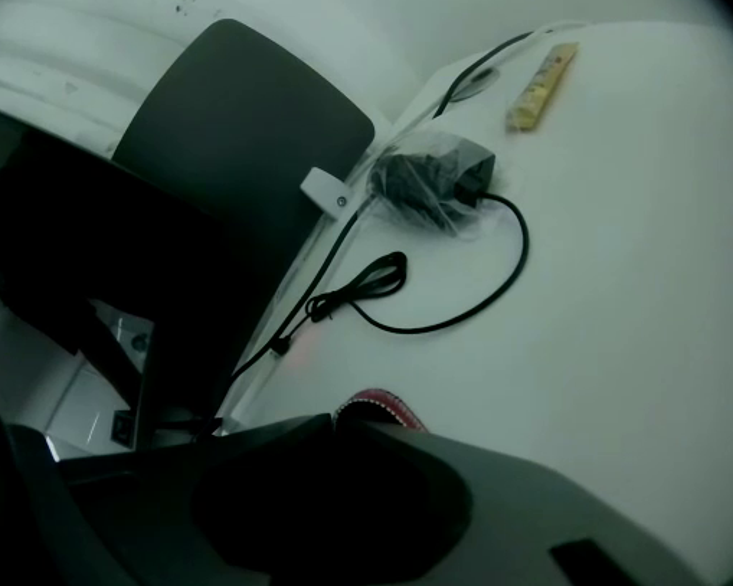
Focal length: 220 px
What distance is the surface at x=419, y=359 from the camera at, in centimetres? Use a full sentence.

The distance from the camera to the surface at x=419, y=359 is 10.6 centimetres.

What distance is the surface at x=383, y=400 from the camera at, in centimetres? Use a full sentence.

The distance from the camera to the surface at x=383, y=400 is 10.6 centimetres.

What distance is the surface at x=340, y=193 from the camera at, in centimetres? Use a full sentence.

The distance from the camera to the surface at x=340, y=193 is 25.1 centimetres.

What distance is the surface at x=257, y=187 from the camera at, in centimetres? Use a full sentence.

The distance from the camera to the surface at x=257, y=187 is 21.1 centimetres.

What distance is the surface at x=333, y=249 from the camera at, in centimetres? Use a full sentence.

The distance from the camera to the surface at x=333, y=249 is 20.3 centimetres.

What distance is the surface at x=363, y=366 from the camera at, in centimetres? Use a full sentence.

The distance from the camera to the surface at x=363, y=366 is 12.9 centimetres.

